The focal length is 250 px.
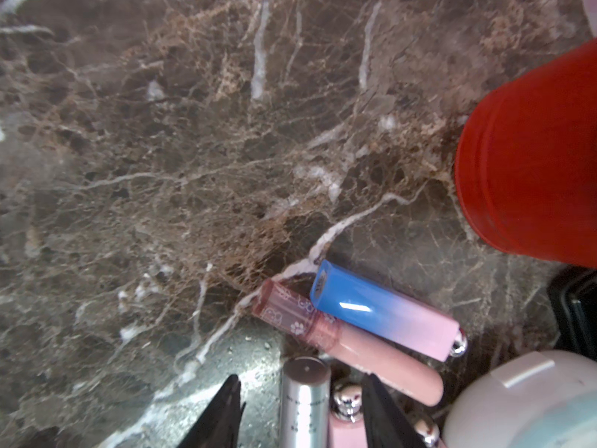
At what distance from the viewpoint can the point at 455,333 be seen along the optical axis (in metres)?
0.120

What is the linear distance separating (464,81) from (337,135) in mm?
76

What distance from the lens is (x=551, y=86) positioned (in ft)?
0.313

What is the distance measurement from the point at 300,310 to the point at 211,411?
0.056 meters

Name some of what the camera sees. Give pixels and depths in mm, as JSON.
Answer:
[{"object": "silver lipstick", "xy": [304, 387], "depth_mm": 112}]

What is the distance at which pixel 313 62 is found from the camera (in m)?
0.124

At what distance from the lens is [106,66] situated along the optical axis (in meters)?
0.113

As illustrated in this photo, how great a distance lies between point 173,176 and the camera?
0.390 feet

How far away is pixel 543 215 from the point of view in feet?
0.324

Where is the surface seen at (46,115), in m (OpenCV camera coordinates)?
(-0.111, -0.044, 0.111)

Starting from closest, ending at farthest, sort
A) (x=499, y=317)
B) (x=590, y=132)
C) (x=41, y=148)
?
(x=590, y=132) → (x=41, y=148) → (x=499, y=317)

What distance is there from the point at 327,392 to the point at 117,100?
0.515 ft

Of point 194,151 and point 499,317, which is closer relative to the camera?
point 194,151

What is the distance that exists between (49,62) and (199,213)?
0.086m

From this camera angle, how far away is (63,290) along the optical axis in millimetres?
116

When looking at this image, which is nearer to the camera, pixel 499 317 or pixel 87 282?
pixel 87 282

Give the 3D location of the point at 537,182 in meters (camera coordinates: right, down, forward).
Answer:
(0.092, -0.015, 0.095)

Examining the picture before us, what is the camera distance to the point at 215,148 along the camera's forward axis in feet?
0.396
